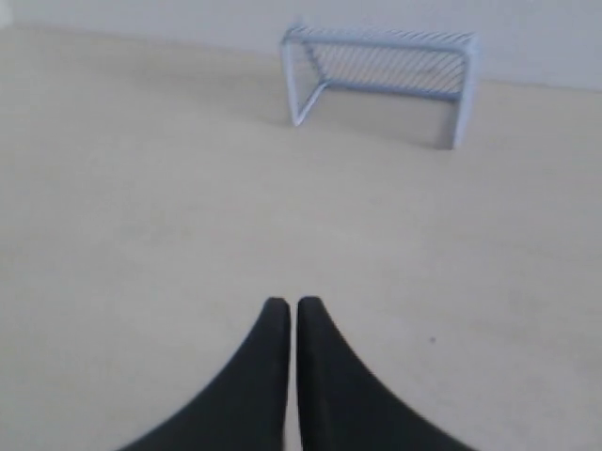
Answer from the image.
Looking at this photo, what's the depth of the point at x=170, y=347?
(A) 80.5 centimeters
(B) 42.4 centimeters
B

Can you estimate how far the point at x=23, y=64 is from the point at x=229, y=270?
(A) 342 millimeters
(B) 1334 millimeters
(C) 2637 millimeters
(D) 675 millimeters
D

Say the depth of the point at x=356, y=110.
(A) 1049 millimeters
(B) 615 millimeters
B

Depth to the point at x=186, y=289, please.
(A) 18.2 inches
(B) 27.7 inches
A

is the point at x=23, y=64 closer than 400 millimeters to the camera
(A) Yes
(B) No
B

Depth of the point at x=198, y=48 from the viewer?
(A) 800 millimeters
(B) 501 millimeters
A

